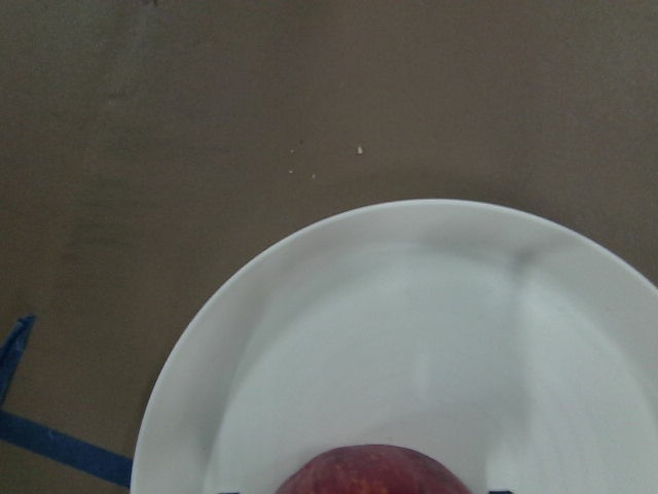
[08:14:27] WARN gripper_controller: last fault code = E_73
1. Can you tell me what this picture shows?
A white plate with a rounded dark red object on it sits on a brown surface, with strips of blue tape to the left and a few crumbs nearby.
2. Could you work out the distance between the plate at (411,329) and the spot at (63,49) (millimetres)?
171 millimeters
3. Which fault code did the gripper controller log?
The gripper controller logged fault code E_73.
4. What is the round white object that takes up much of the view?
A white plate
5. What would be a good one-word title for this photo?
Plate
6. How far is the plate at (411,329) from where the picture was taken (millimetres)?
162 millimeters
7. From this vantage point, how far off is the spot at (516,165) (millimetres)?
168 millimeters
